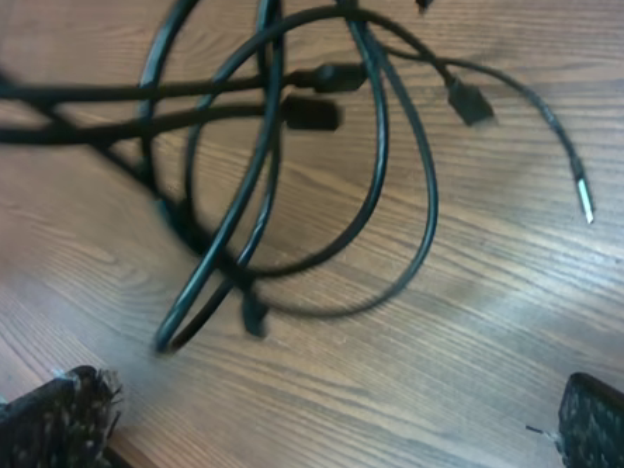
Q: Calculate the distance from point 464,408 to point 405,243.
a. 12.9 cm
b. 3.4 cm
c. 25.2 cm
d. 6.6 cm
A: a
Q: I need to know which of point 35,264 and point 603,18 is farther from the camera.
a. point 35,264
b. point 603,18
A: a
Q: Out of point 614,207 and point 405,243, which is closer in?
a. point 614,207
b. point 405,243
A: a
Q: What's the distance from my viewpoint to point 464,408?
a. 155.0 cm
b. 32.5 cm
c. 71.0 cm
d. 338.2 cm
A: b
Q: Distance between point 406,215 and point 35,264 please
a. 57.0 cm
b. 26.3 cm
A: a
